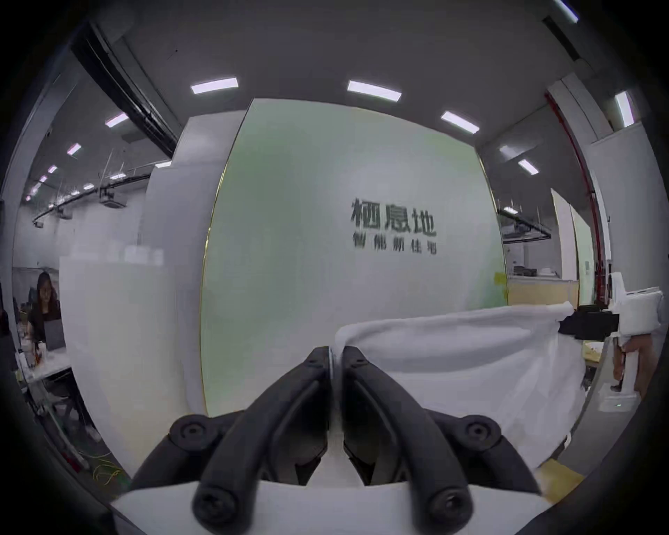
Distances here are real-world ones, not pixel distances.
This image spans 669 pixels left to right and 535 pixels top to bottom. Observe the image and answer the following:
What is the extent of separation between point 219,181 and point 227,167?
0.049m

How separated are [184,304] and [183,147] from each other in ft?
1.774

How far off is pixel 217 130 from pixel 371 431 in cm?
82.2

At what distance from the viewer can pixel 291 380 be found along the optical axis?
2.95 inches

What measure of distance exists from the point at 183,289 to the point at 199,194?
27.3 cm

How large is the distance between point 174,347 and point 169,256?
24.1cm

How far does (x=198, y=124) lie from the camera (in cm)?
49.5

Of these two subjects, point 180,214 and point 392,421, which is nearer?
point 392,421

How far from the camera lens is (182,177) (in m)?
0.449

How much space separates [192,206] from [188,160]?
0.184 meters

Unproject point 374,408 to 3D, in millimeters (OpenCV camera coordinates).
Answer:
(15, 52, 61)

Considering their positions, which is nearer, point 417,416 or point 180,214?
point 417,416

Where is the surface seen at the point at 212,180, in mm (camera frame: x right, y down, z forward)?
(-365, -261, 481)

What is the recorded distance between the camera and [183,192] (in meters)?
0.445

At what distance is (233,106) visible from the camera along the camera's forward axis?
52.9cm

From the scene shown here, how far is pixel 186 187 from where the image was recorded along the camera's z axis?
45.0cm

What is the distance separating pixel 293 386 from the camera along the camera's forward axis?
70 mm

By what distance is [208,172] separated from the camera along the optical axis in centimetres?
47.9

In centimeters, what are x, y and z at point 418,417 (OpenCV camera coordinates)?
(2.7, 4.9, 4.9)

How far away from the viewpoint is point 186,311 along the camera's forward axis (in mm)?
409
